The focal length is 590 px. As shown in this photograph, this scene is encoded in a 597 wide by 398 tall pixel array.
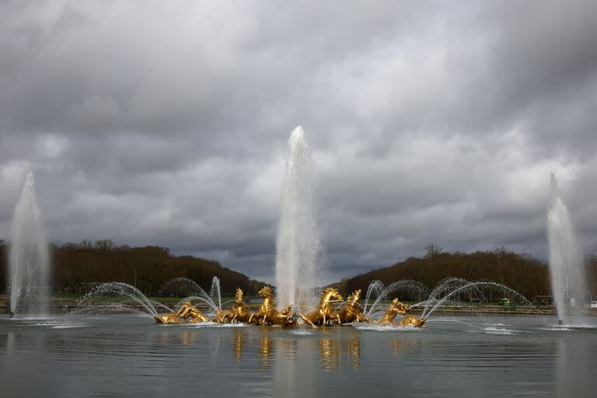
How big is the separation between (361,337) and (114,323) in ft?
60.2

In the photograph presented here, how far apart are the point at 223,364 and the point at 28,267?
124 feet

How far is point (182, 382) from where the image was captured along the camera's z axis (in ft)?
46.1

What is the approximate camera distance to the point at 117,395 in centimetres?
1230

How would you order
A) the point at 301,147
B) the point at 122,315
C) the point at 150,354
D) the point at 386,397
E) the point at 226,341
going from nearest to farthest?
the point at 386,397, the point at 150,354, the point at 226,341, the point at 301,147, the point at 122,315

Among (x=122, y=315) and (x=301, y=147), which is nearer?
(x=301, y=147)

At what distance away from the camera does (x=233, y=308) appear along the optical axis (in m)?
35.7

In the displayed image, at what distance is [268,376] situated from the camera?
14891 millimetres

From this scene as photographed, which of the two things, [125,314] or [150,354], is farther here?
[125,314]

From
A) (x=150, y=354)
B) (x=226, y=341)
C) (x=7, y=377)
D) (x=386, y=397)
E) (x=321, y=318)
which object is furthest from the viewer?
(x=321, y=318)

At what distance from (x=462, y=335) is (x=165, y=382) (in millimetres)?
20083

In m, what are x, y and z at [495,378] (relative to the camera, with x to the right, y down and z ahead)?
(5.06, 4.62, 15.06)

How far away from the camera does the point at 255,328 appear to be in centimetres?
3306

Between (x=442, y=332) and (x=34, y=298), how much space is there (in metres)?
41.0

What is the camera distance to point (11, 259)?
47062 mm

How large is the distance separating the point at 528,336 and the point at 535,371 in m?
15.2

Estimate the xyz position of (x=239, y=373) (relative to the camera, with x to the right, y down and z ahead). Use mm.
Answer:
(-1544, 4592, 15445)

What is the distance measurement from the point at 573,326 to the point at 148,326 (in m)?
29.3

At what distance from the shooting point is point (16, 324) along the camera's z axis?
3638cm

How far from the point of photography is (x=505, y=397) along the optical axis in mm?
12508

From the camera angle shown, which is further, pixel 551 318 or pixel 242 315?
pixel 551 318

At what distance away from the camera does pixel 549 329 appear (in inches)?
1442

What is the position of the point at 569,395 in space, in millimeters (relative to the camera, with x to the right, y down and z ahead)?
(5932, 4298, 12852)
